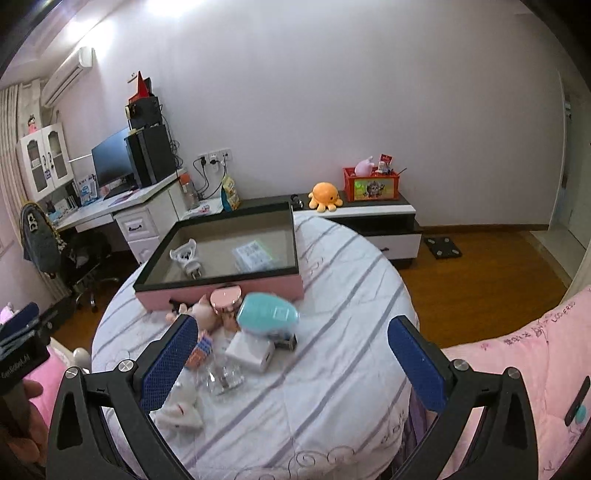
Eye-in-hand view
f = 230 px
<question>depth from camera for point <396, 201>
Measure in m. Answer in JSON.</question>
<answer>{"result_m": 1.255}</answer>
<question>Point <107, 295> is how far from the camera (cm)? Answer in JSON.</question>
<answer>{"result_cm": 147.7}</answer>
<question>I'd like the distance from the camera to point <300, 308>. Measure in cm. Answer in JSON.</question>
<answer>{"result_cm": 31.3}</answer>
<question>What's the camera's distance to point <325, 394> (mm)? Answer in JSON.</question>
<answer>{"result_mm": 204}</answer>
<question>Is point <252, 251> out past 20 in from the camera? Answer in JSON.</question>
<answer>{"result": false}</answer>
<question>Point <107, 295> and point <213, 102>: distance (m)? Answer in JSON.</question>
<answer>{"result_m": 1.763}</answer>
